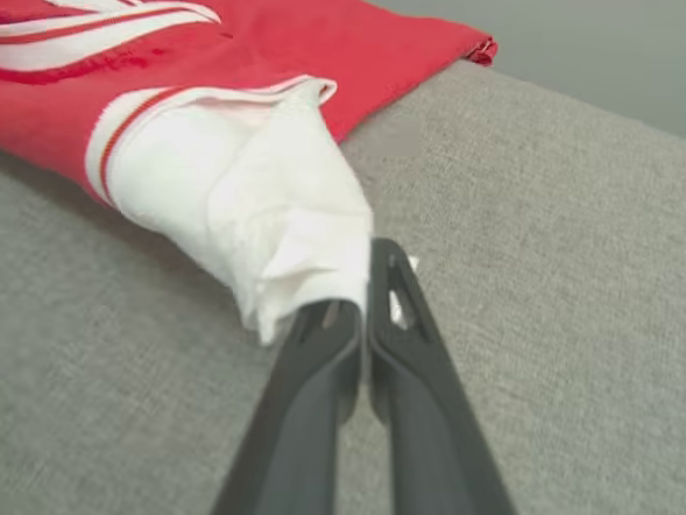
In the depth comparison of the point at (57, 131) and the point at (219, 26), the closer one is the point at (57, 131).
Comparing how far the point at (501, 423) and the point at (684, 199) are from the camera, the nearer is the point at (501, 423).
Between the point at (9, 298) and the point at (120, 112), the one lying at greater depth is the point at (9, 298).
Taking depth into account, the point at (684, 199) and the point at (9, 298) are 279 mm apart.
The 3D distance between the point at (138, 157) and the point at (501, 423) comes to 135 mm.
